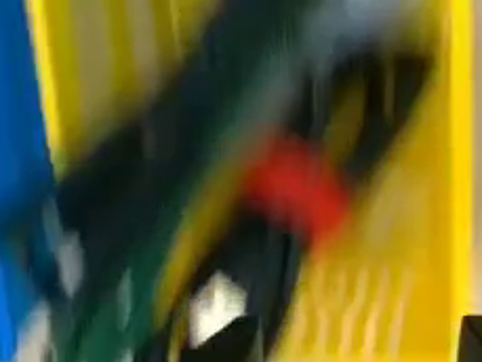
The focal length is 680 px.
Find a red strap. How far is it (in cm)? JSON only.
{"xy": [295, 192], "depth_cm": 17.3}
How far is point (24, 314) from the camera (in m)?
0.21
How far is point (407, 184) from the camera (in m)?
0.22
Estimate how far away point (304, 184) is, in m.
0.17
